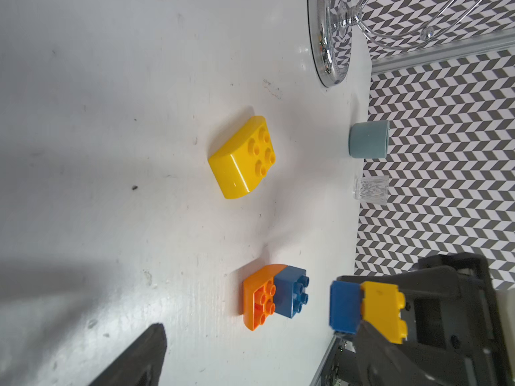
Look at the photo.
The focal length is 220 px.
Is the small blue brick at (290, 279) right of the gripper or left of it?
Right, judging by the image.
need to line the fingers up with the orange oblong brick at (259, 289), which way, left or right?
Right!
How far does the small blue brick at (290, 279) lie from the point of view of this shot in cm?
Depth: 20.6cm.
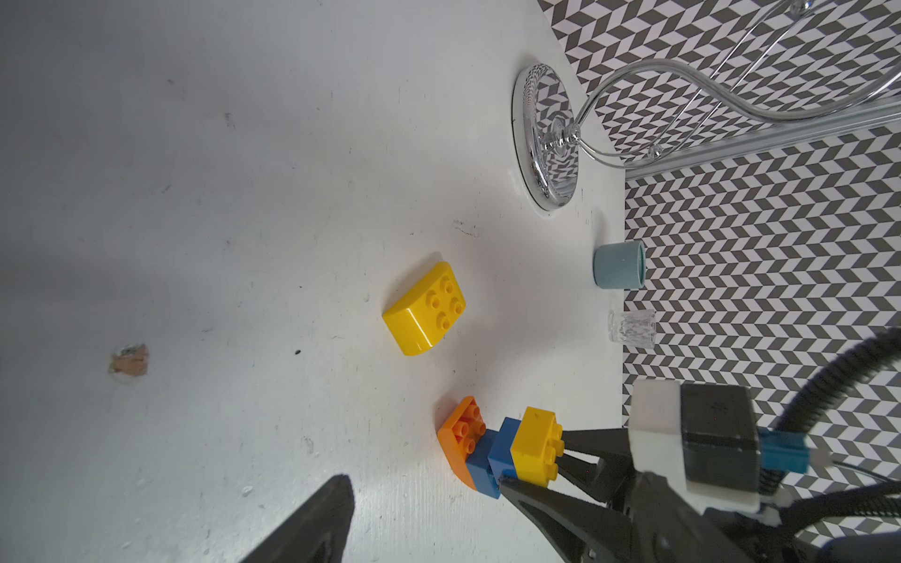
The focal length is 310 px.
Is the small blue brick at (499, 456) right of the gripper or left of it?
Right, judging by the image.
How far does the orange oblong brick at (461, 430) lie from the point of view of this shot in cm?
Depth: 23.8cm.
